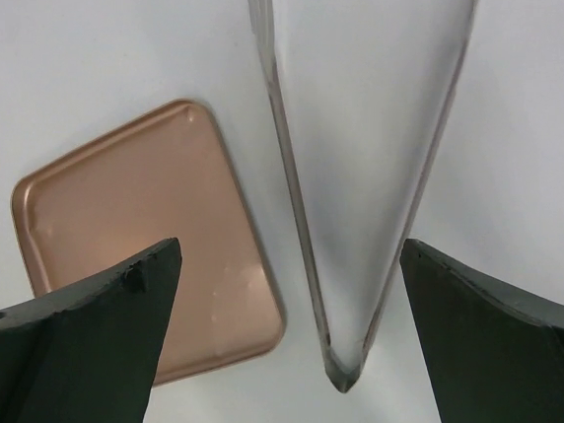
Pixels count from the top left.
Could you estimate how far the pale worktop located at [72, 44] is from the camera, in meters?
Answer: 0.301 m
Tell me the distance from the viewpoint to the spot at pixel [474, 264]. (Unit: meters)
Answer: 0.226 m
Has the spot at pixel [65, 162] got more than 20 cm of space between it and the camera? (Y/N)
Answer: Y
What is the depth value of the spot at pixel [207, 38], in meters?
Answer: 0.270 m
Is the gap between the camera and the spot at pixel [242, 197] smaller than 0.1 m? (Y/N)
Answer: N
